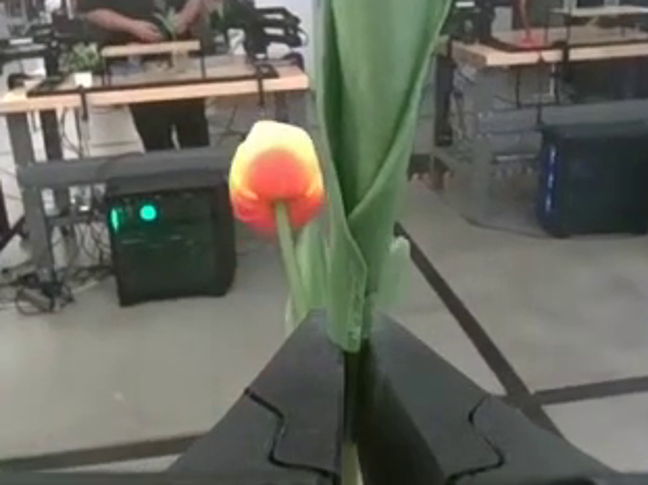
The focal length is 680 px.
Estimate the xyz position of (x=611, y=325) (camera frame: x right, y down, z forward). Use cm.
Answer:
(104.0, 30.1, 253.6)

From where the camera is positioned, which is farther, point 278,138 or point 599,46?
point 599,46

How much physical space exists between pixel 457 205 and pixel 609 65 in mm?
1000

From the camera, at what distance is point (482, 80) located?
3320 mm

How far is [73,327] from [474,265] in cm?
169.4

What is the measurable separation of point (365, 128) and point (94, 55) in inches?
115.42

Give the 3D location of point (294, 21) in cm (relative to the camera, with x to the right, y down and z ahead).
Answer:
(-14.3, -105.1, 317.3)

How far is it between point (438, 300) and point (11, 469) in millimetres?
1650

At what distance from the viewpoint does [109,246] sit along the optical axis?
2768 mm

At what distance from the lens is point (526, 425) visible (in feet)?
0.228

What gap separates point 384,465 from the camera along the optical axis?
8.2 centimetres

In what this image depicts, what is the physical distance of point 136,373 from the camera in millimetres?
2293

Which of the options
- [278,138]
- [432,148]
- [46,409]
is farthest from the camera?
[432,148]

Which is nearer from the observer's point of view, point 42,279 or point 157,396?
point 157,396

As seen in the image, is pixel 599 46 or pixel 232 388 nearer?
pixel 232 388

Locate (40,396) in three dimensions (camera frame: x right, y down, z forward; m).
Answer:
(-0.931, 0.506, 2.172)

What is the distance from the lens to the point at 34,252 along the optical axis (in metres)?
2.879

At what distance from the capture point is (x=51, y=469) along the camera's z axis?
6.078ft

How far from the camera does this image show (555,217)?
3.229m

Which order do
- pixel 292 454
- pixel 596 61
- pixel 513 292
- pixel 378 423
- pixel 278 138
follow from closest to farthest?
pixel 292 454 → pixel 378 423 → pixel 278 138 → pixel 513 292 → pixel 596 61

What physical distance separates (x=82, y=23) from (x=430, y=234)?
187.0 cm

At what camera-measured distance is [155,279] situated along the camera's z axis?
2.742m

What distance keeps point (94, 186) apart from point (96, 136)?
24.4cm
